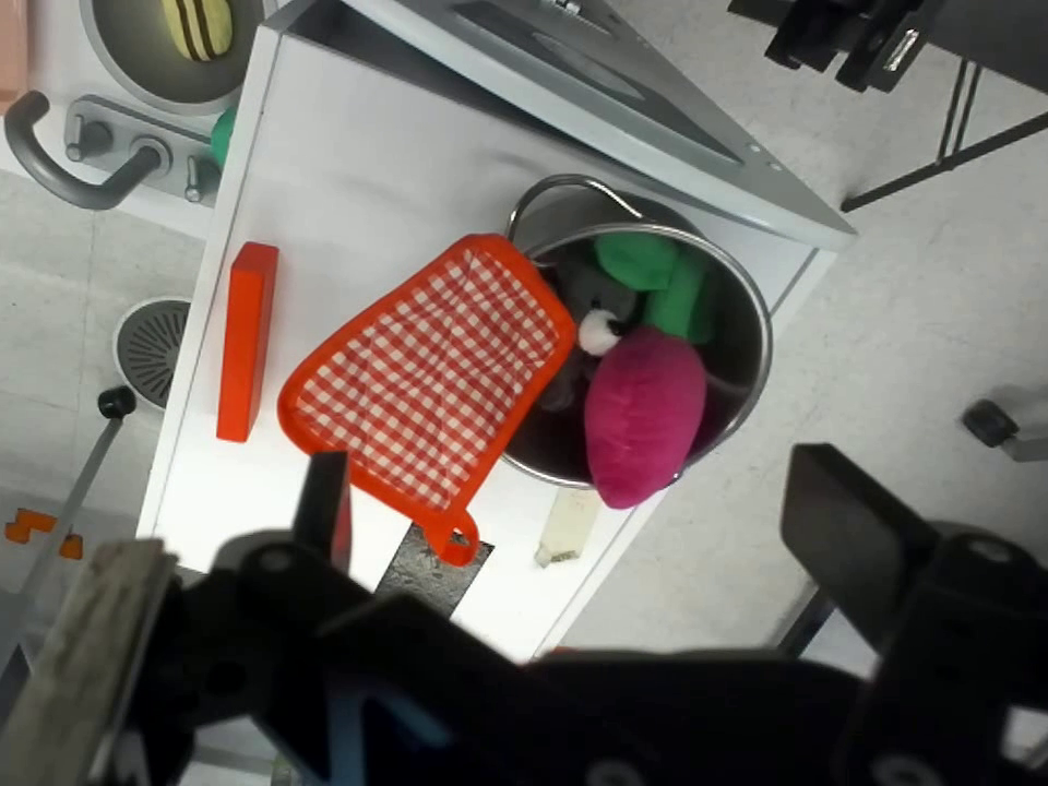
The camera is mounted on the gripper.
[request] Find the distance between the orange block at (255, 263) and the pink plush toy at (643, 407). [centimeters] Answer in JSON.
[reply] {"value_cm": 17.1}
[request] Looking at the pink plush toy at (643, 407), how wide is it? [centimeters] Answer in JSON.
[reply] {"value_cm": 4.4}
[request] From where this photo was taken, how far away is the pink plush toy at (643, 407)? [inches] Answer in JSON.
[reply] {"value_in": 12.1}
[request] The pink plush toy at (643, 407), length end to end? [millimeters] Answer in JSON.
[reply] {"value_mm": 71}
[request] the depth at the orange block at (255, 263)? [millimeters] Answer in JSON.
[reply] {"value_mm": 341}
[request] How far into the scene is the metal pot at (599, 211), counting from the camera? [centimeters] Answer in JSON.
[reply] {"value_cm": 30.7}
